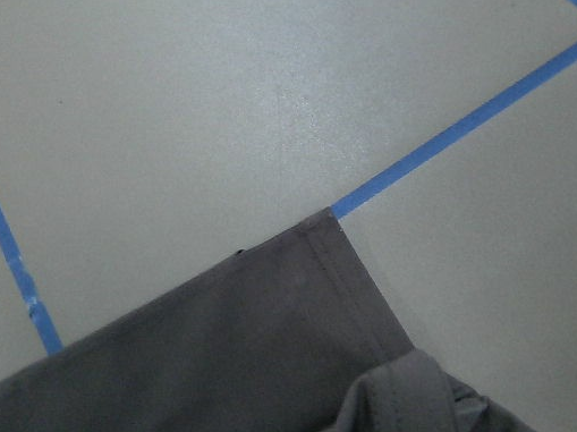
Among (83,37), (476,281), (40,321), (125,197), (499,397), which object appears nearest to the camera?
(499,397)

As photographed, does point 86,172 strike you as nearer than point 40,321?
No

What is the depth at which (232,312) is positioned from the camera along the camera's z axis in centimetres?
29.8

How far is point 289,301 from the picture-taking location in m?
0.29

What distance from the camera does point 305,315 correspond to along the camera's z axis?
0.29 metres

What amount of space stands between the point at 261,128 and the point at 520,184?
0.530ft

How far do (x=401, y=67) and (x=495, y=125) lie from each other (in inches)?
2.81

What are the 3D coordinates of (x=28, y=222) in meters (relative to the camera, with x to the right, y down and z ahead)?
(-0.170, 0.004, 0.342)

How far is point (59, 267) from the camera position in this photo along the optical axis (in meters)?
0.33

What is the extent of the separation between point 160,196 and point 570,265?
24.2cm

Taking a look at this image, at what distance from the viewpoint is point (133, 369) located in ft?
0.97

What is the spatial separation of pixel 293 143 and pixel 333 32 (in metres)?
0.09

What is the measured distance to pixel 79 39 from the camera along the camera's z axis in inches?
15.57

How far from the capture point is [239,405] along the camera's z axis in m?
0.28

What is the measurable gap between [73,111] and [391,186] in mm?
229

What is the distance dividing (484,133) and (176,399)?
23.6 centimetres

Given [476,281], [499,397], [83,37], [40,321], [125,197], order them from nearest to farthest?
[499,397] → [476,281] → [40,321] → [125,197] → [83,37]

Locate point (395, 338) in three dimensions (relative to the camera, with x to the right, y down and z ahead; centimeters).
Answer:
(5.7, 6.5, 28.0)

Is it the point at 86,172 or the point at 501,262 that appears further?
the point at 86,172

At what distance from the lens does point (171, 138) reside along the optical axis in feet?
1.15

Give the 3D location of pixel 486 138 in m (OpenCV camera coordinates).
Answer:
(0.119, -0.046, 0.317)

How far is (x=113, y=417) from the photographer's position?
0.940 feet

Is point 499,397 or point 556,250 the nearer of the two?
point 499,397
